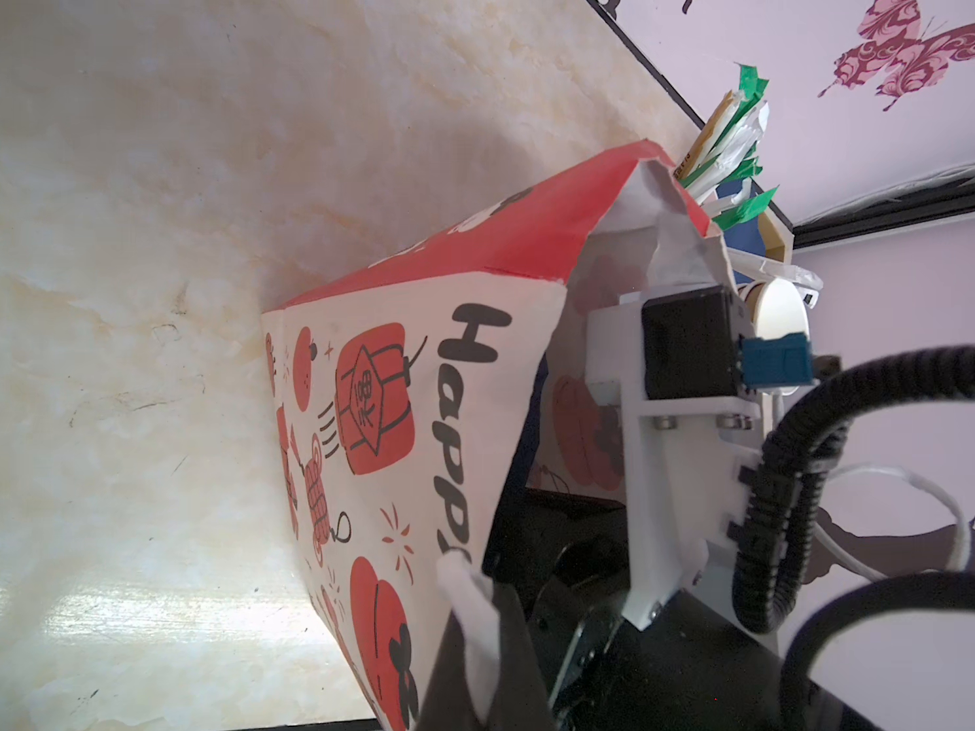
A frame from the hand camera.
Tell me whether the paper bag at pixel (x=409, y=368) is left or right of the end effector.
left
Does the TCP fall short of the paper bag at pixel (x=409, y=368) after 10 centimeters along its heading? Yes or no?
no
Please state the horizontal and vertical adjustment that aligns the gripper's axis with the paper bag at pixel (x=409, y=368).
left 1.9 centimeters, then up 3.5 centimeters
